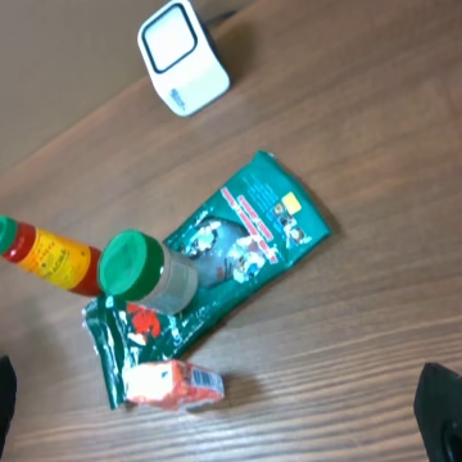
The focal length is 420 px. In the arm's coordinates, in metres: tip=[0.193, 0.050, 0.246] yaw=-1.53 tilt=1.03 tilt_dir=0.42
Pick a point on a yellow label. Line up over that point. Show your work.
Yellow label: at (58, 258)
Where the gripper would land: (415, 430)
Offset right in the image ≈ -0.317 m
Offset up in the image ≈ 0.175 m
Image right, in the arm's axes = (cos(yaw), sin(yaw)) = (cos(-1.53), sin(-1.53)) = (0.041, -0.999)
Image up, in the arm's axes = (-sin(yaw), cos(yaw)) = (0.999, 0.041)
Move = offset right * image right + offset up * image up = -0.317 * (0.041, -0.999) + 0.175 * (0.999, 0.041) = (0.162, 0.324) m
Goal = tip + move = (0.193, 0.050) + (0.162, 0.324) = (0.355, 0.374) m
Distance to move = sqrt(0.162^2 + 0.324^2) = 0.362 m
Lined up to begin with (within 0.02 m)? 0.362 >= 0.02, so no
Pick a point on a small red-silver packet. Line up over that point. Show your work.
Small red-silver packet: at (172, 385)
Where the gripper would land: (415, 430)
Offset right in the image ≈ -0.162 m
Offset up in the image ≈ 0.034 m
Image right, in the arm's axes = (cos(yaw), sin(yaw)) = (cos(-1.53), sin(-1.53)) = (0.041, -0.999)
Image up, in the arm's axes = (-sin(yaw), cos(yaw)) = (0.999, 0.041)
Move = offset right * image right + offset up * image up = -0.162 * (0.041, -0.999) + 0.034 * (0.999, 0.041) = (0.027, 0.163) m
Goal = tip + move = (0.193, 0.050) + (0.027, 0.163) = (0.220, 0.213) m
Distance to move = sqrt(0.027^2 + 0.163^2) = 0.165 m
Lined up to begin with (within 0.02 m)? 0.165 >= 0.02, so no
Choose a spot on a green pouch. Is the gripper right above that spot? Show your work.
Green pouch: at (254, 229)
Where the gripper would land: (415, 430)
Offset right in the image ≈ -0.108 m
Offset up in the image ≈ 0.183 m
Image right, in the arm's axes = (cos(yaw), sin(yaw)) = (cos(-1.53), sin(-1.53)) = (0.041, -0.999)
Image up, in the arm's axes = (-sin(yaw), cos(yaw)) = (0.999, 0.041)
Move = offset right * image right + offset up * image up = -0.108 * (0.041, -0.999) + 0.183 * (0.999, 0.041) = (0.178, 0.115) m
Goal = tip + move = (0.193, 0.050) + (0.178, 0.115) = (0.371, 0.165) m
Distance to move = sqrt(0.178^2 + 0.115^2) = 0.212 m
Lined up (within 0.02 m)? 0.212 >= 0.02, so no
